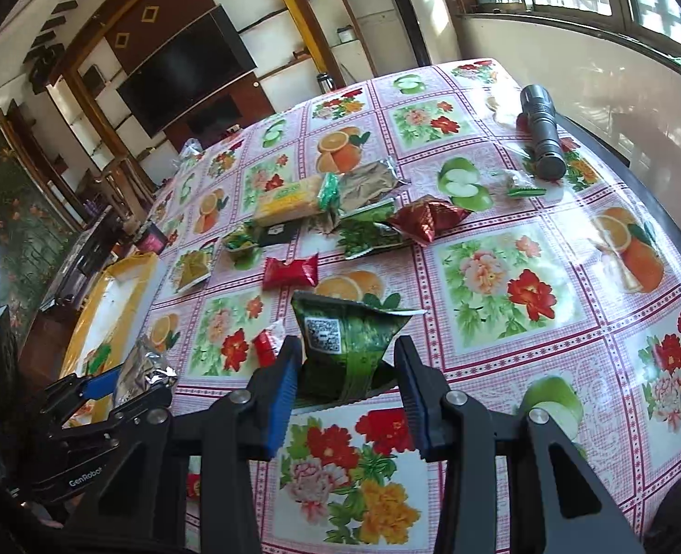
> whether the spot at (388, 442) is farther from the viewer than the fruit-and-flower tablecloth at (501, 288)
No
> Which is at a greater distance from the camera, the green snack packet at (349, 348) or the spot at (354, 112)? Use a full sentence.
Of the green snack packet at (349, 348) and the spot at (354, 112), the one farther from the camera is the spot at (354, 112).
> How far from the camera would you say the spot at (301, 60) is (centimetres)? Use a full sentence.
The camera sees the spot at (301, 60) at a depth of 173.8cm.
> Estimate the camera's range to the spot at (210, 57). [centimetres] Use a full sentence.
The distance between the camera and the spot at (210, 57) comes out to 155.8cm.
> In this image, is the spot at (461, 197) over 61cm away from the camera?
No
